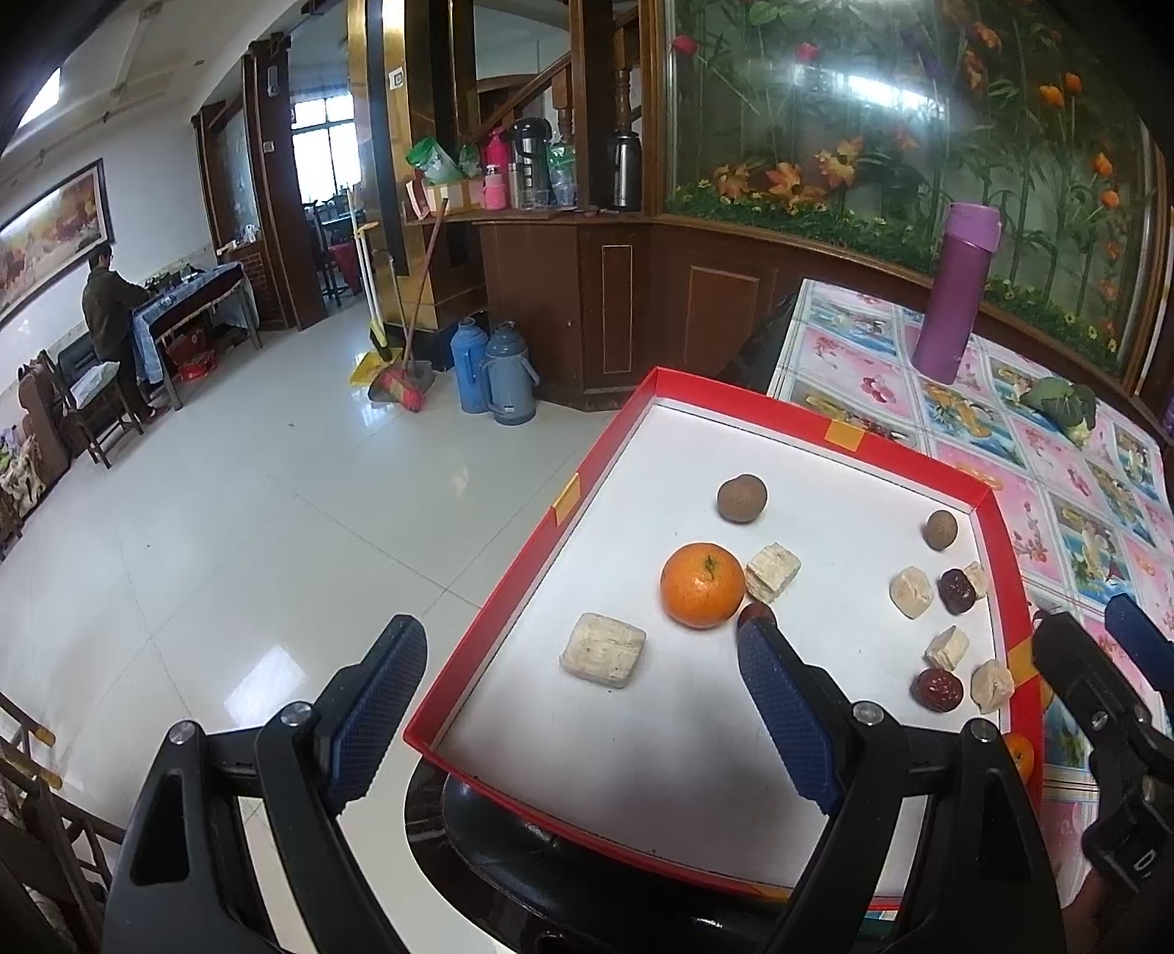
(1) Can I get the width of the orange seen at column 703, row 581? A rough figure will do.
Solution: It's about 3 cm across.
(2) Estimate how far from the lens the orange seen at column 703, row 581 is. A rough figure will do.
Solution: The orange seen at column 703, row 581 sits about 17 cm away.
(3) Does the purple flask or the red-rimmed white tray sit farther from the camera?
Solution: The purple flask is further.
